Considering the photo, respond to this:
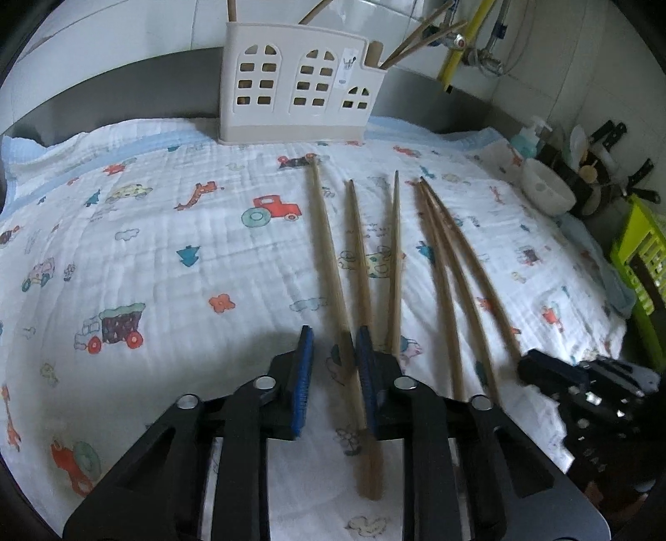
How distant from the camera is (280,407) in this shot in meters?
0.071

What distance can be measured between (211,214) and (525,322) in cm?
26.7

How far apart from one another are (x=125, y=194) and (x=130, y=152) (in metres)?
0.096

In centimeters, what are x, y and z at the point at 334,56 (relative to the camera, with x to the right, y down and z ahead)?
(-0.1, -22.2, 20.0)

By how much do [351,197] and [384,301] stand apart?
103 millimetres

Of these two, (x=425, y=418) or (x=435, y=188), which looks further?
(x=435, y=188)

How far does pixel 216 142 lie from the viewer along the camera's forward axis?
0.247 metres

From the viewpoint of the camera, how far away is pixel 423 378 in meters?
0.128

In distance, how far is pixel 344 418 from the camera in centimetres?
10.7

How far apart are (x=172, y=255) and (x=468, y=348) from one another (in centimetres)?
20.0

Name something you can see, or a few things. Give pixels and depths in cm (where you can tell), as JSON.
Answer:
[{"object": "printed white cloth", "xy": [167, 250], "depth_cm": 14.4}, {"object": "green basket", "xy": [641, 258]}, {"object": "white utensil holder", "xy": [298, 83], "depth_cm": 21.7}]

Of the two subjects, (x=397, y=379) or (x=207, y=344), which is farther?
(x=207, y=344)

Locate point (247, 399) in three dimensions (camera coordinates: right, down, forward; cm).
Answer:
(-2.7, 4.0, 6.9)

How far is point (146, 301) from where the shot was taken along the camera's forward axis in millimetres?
119

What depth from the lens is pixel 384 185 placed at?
246mm

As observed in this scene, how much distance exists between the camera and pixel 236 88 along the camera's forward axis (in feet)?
0.650

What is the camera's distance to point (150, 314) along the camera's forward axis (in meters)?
0.115

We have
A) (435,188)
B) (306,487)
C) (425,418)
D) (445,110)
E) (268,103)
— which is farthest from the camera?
(445,110)
